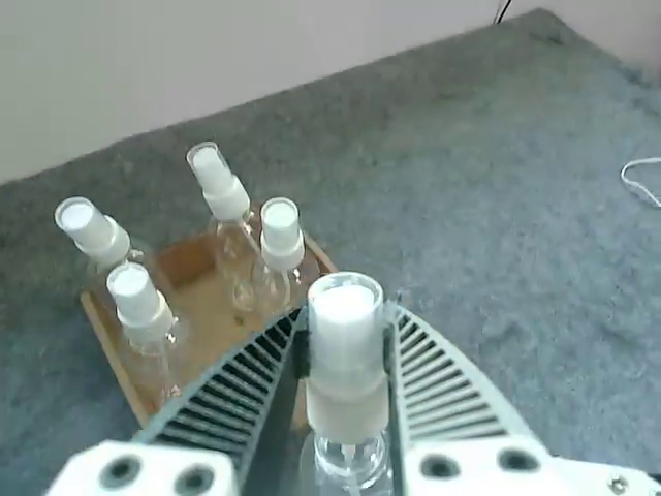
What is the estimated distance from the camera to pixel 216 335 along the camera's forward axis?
341 mm

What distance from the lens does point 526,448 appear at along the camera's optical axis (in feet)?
0.252

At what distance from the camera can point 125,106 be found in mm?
439

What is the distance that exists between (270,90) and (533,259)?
1.065 feet

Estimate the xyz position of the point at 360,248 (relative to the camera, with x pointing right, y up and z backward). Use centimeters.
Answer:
(2.6, -0.1, -39.4)

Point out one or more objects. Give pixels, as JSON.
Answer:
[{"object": "cardboard box", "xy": [104, 311]}]

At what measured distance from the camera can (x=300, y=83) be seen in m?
0.533

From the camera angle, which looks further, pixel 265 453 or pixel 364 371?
pixel 364 371

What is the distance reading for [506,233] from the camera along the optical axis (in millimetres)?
411

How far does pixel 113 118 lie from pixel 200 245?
7.17 inches

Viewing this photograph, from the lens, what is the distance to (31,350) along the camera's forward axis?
0.331 metres

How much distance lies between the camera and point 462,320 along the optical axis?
35.6cm

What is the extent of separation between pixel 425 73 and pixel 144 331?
1.510 feet

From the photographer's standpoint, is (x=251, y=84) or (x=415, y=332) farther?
(x=251, y=84)

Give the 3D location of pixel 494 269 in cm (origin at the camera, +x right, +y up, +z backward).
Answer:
(13.5, -1.8, -38.6)

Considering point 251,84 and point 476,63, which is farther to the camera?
point 476,63

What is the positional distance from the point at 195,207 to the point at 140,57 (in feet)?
0.462

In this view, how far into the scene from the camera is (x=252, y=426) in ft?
0.295
